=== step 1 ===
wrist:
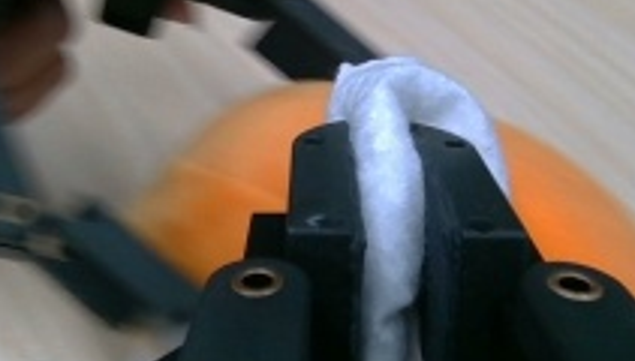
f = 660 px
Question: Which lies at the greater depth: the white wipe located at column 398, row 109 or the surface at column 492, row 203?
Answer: white wipe located at column 398, row 109

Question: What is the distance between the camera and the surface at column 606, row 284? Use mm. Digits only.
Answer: 69

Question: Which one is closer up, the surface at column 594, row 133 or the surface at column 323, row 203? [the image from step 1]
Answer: surface at column 323, row 203

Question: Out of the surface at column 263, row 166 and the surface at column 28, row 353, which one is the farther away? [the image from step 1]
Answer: surface at column 28, row 353

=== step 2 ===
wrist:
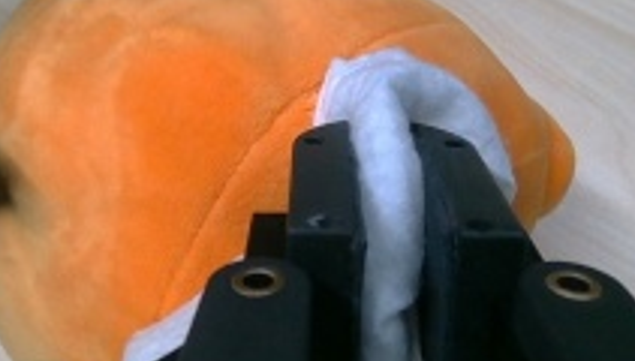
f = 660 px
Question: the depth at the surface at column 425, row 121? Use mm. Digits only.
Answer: 105

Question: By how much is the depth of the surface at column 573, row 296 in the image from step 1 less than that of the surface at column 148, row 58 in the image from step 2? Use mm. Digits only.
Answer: 61

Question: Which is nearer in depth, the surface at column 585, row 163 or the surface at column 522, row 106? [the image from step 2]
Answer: surface at column 522, row 106

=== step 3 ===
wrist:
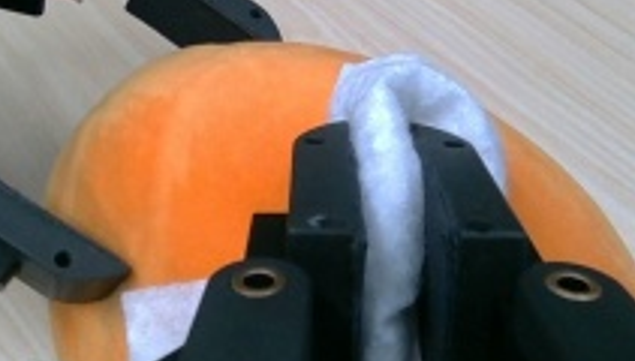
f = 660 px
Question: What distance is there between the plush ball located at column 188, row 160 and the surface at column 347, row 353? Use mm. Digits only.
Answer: 44

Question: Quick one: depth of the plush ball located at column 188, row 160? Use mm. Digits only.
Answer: 106

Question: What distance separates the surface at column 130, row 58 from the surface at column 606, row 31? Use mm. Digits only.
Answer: 225

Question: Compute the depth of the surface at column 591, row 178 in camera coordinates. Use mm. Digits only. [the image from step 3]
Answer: 259

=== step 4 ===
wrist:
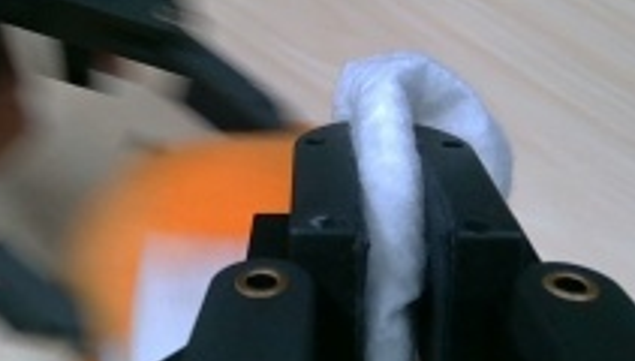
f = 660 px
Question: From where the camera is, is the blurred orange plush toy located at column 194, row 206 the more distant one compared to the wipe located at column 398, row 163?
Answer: Yes.

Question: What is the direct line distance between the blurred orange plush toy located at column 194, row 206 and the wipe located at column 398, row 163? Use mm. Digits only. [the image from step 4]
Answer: 44

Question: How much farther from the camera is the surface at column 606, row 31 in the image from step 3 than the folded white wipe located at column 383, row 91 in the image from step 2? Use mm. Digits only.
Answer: 208

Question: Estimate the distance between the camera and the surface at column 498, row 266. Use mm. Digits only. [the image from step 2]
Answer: 72

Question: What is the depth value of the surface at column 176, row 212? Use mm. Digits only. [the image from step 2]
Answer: 104

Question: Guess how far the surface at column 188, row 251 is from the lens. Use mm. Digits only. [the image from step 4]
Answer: 114

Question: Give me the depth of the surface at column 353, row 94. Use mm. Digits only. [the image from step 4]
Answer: 110

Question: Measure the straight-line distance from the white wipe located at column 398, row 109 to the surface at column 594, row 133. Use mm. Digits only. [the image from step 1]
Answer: 229

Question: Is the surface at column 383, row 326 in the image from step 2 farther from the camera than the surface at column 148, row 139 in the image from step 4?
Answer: No.

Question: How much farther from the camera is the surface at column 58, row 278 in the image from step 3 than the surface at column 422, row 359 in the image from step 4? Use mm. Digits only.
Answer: 31

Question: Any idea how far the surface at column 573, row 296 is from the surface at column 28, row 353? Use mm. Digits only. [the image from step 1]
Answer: 203

